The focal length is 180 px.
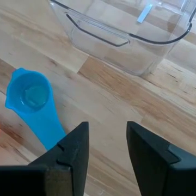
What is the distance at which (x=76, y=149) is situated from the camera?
0.068 m

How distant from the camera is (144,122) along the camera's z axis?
24.7 cm

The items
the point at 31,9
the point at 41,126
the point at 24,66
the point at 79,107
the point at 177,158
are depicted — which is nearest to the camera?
the point at 177,158

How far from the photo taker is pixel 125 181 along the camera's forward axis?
0.748 feet

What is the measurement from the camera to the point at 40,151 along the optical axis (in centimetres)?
24.4

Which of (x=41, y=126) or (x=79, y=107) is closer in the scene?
(x=41, y=126)

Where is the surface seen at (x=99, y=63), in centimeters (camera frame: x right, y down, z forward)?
(0.3, -5.4, 27.6)

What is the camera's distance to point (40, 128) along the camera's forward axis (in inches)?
9.09

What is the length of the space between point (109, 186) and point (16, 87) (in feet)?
0.603

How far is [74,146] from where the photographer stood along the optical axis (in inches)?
2.78

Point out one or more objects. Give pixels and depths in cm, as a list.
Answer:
- light blue cup [29,98]: 25.6 cm

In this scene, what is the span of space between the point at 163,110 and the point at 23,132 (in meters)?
0.202

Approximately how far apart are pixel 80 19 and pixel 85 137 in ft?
0.479

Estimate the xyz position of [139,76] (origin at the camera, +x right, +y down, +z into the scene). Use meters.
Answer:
(0.061, -0.031, 0.266)

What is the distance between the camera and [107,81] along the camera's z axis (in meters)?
0.267

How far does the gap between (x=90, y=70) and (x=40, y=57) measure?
0.087 m

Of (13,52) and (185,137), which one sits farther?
(13,52)

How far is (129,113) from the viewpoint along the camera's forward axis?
252mm
